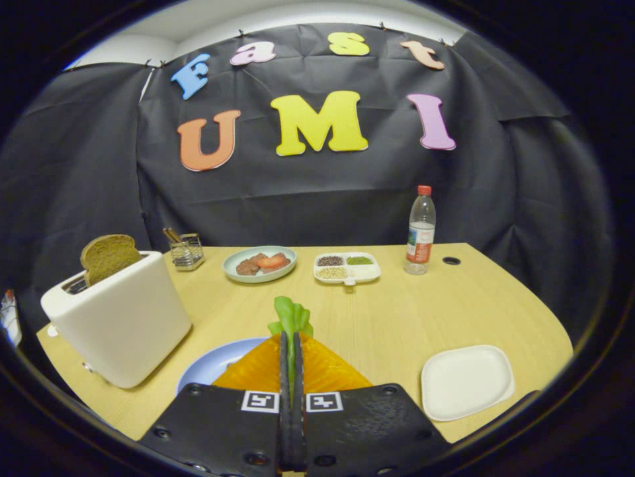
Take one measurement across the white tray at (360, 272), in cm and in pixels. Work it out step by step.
Actual span: about 16.5 cm
Opposite edges: (313, 270), (379, 267)
Span in the image = sqrt((379 - 313)^2 + (270 - 267)^2) = 66 px
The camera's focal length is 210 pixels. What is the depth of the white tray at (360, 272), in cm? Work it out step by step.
Depth = focal length * actual span / span in the image = 210 * 16.5 / 66 = 52.5 cm
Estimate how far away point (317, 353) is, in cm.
10.7
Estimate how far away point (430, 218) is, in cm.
41.8
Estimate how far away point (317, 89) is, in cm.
65.7
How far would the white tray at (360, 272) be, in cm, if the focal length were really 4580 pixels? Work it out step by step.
Depth = focal length * actual span / span in the image = 4580 * 16.5 / 66 = 1145.0 cm
